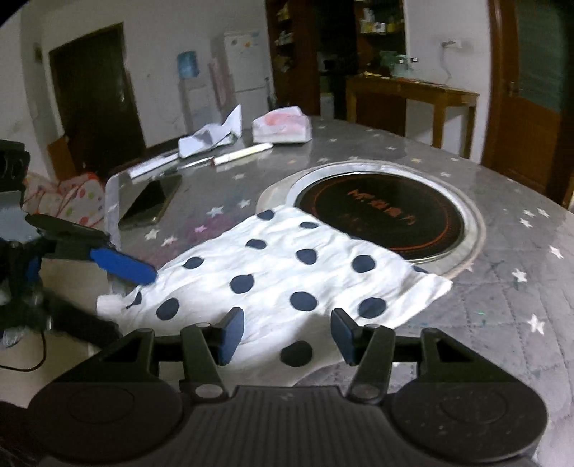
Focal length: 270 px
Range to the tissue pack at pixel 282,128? 54.2 cm
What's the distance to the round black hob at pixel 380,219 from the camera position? 32.8 cm
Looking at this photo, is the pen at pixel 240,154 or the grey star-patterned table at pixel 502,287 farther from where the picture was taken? the pen
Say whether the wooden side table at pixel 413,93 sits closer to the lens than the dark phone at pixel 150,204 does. no
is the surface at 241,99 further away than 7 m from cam no
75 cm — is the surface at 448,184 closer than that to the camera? yes
